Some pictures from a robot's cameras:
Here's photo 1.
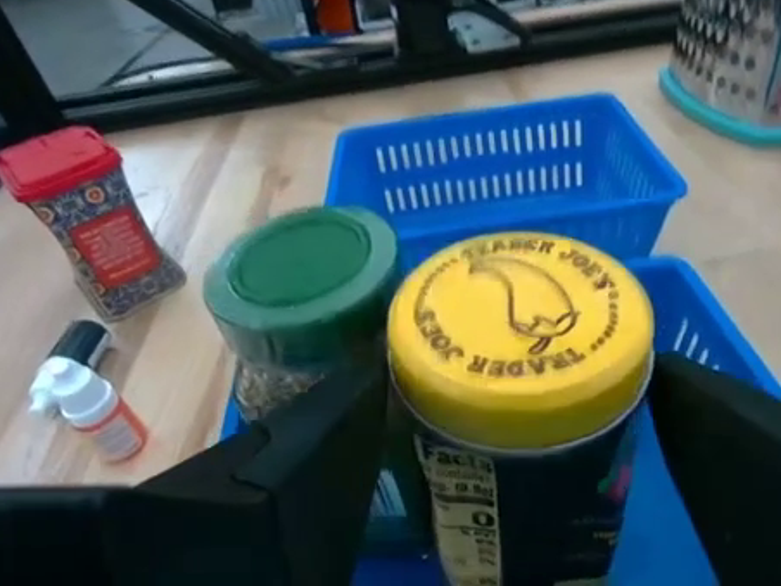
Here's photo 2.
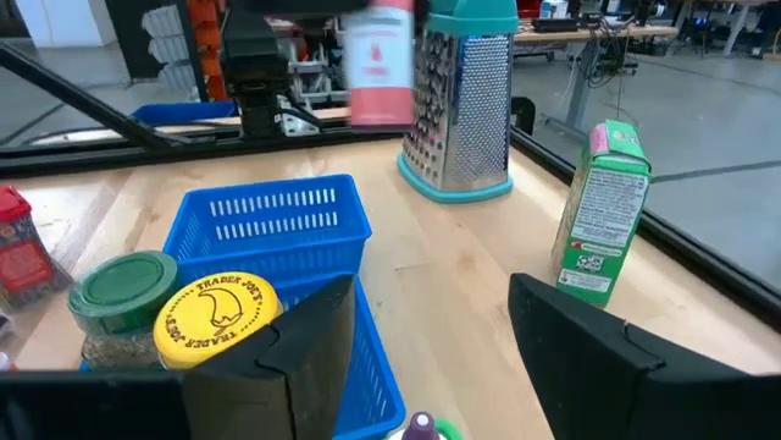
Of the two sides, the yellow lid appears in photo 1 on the right.
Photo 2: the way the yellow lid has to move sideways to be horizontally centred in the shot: right.
